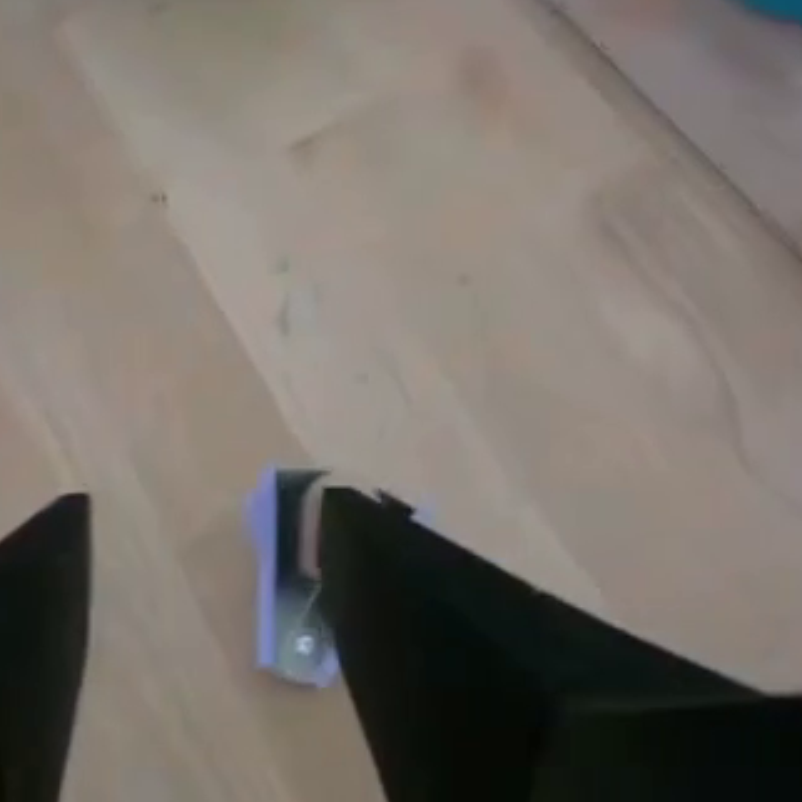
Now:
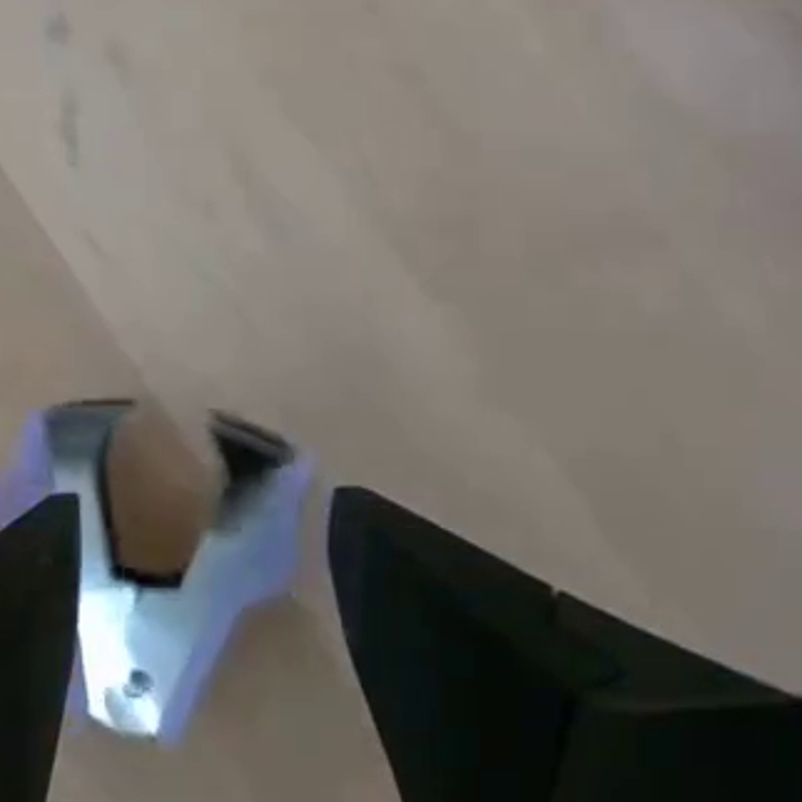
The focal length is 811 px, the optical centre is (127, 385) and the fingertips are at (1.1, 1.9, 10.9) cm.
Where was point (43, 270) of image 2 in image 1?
[254, 393]
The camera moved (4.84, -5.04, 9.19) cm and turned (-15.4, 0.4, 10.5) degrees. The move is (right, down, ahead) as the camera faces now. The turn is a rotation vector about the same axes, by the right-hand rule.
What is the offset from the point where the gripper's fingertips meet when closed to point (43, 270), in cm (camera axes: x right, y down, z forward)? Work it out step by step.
In image 1: (254, 393)
Lens distortion: small
With the camera's turn undone = (254, 393) rotated by (15.4, -0.4, -10.5) degrees = (232, 147)
Shift in x = 232 - 43 = 189 px
Pixels from centre = 232 - 127 = 105 px
Depth = (focal length * move right - pixels from centre * move ahead) / shift = (811 * 4.84 - 105 * 9.19) / 189 = (3925.24 - 964.95) / 189 = 2960.29 / 189 = 15.7 cm
Right of the camera = (x - centre x) * depth / focal length = (43 - 127) * 15.7 / 811 = -1.6 cm
Down from the camera = (y - centre y) * depth / focal length = (270 - 385) * 15.7 / 811 = -2.2 cm
Offset = (right, down, depth) - fingertips = (-1.6, -2.2, 15.7) - (1.1, 1.9, 10.9) = (-2.7, -4.1, 4.8) cm
Between the fingers? no
